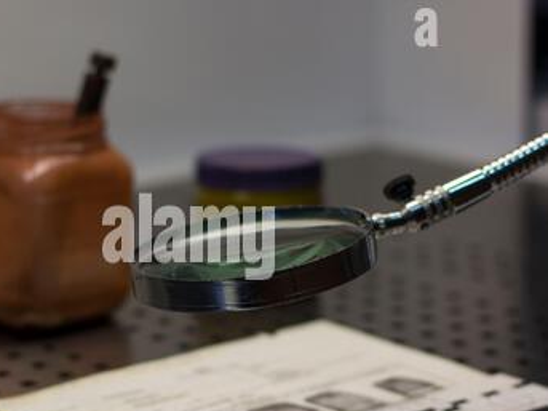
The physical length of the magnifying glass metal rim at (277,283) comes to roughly 9.7 centimeters.
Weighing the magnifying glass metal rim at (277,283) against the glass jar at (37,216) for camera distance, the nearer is the magnifying glass metal rim.
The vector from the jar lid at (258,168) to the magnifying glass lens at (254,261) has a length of 28.5 centimeters.
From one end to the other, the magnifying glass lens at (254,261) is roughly 9.7 centimeters.
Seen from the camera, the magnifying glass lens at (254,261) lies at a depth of 97.5 centimeters.
